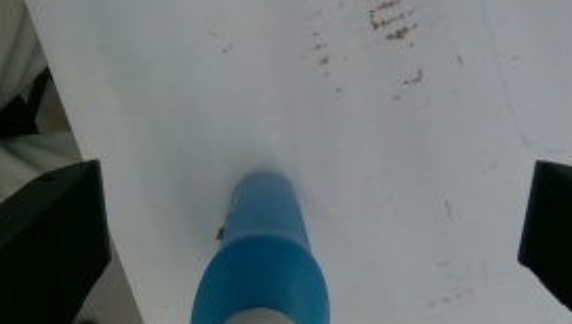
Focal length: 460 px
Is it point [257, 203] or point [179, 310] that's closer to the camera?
point [257, 203]
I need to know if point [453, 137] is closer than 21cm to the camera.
no
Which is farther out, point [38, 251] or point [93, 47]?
point [93, 47]
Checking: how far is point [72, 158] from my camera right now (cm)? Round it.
48cm
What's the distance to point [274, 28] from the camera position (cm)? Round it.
32cm
